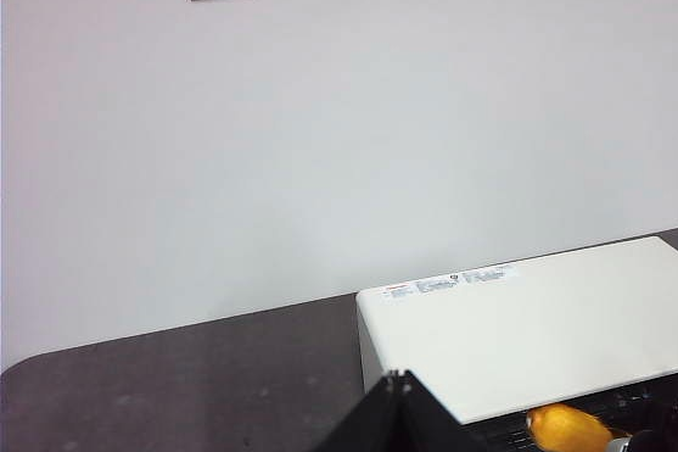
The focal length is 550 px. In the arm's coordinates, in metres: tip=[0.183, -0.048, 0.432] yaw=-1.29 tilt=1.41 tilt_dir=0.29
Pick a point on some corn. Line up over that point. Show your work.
Corn: at (570, 431)
Spot straight below the gripper: below the image
Gap right in the image ~ 0.121 m
Gap up in the image ~ 0.218 m
Image right, in the arm's axes = (cos(yaw), sin(yaw)) = (cos(-1.29), sin(-1.29)) = (0.277, -0.961)
Image up, in the arm's axes = (-sin(yaw), cos(yaw)) = (0.961, 0.277)
Move = gap right * image right + gap up * image up = 0.121 * (0.277, -0.961) + 0.218 * (0.961, 0.277) = (0.243, -0.056) m
Target = tip + move = (0.183, -0.048) + (0.243, -0.056) = (0.426, -0.104) m
Distance to move = sqrt(0.243**2 + (-0.056)**2) = 0.249 m
Lined up already (within 0.02 m)? 0.249 >= 0.02, so no
